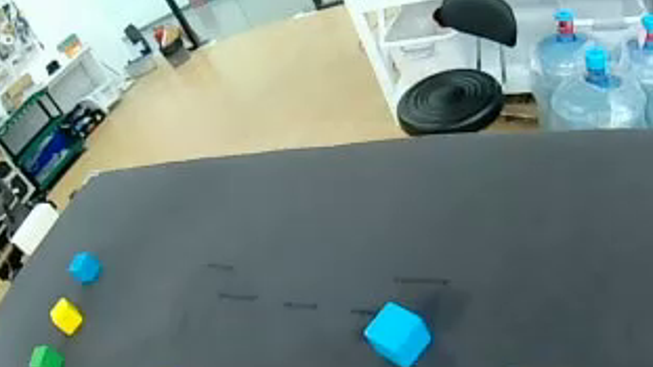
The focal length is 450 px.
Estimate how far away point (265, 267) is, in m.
0.424
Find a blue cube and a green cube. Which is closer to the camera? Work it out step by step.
Blue cube: pixel (399, 336), depth ≈ 28.5 cm
Green cube: pixel (45, 363), depth ≈ 41.9 cm
Depths: 28.5 < 41.9
Answer: blue cube
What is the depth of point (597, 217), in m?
0.319
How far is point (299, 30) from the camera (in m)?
3.222
